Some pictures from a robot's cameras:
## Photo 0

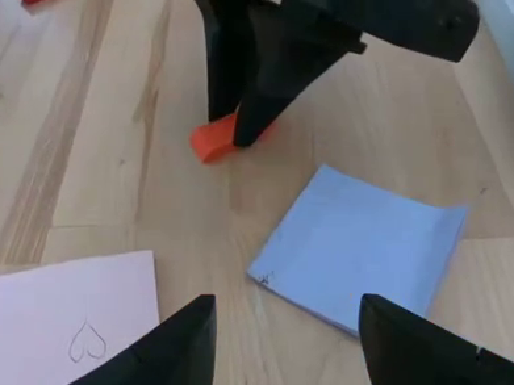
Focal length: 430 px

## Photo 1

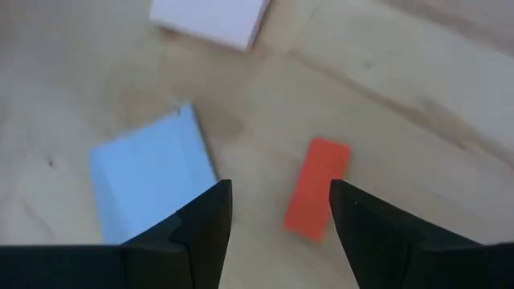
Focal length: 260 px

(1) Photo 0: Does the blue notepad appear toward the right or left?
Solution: Right
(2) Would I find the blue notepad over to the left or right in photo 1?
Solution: Left
